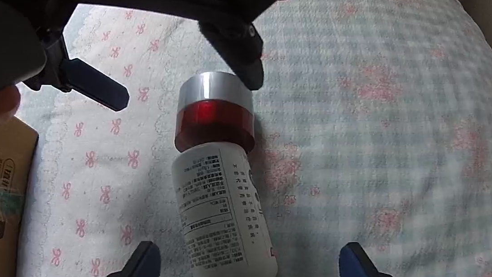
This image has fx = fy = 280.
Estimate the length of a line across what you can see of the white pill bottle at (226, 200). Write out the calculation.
Real span ≈ 4.6 cm
Opposite edges: (178, 208), (258, 196)
Apparent span = √((258 − 178)² + (208 − 196)²) = 81 px
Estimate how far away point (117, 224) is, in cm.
19.6
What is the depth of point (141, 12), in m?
0.27
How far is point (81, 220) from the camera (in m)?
0.20
